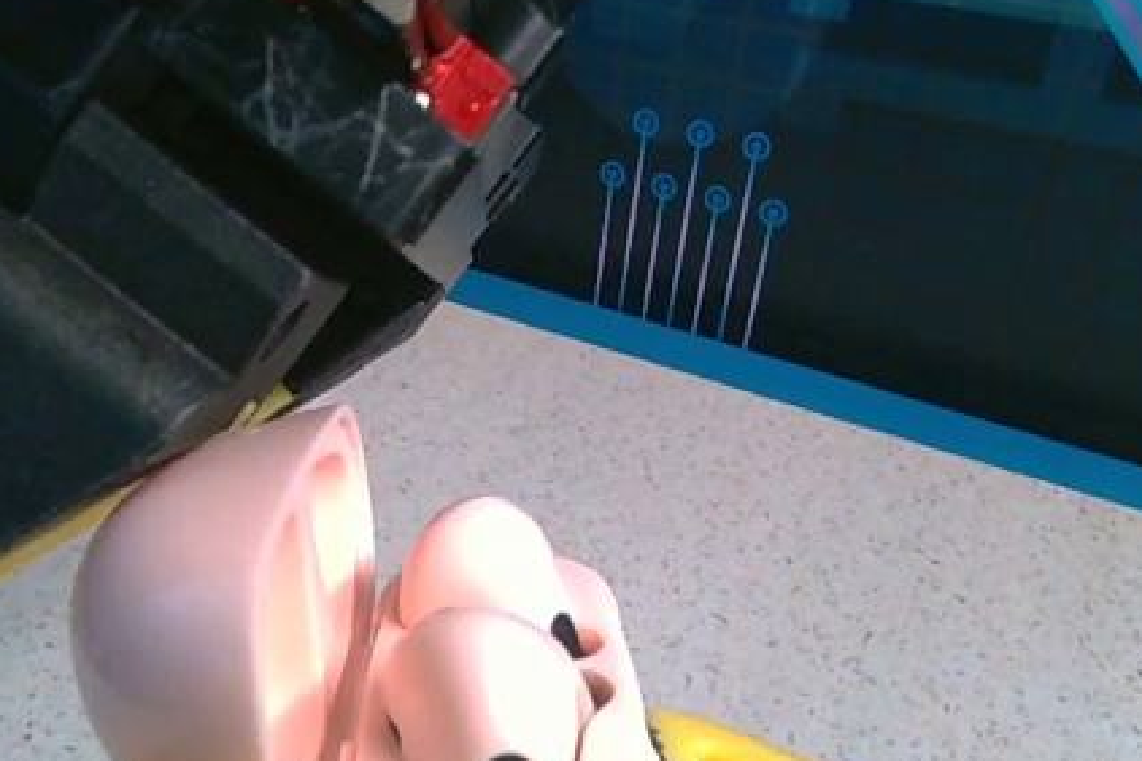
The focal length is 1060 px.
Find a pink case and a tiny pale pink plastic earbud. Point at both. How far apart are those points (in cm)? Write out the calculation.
Pink case: pixel (247, 667), depth ≈ 5.8 cm
Tiny pale pink plastic earbud: pixel (484, 700), depth ≈ 6.0 cm
Difference in the image plane ≈ 1.3 cm
Depth difference = 6.0 - 5.8 = 0.2 cm
Total distance = √(difference in the image plane² + depth difference²) = √(1.3² + 0.2²) = 1.3 cm
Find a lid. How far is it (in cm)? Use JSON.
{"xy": [228, 619], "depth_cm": 5.8}
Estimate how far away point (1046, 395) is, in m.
0.619
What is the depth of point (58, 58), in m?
0.069
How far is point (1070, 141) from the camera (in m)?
0.558
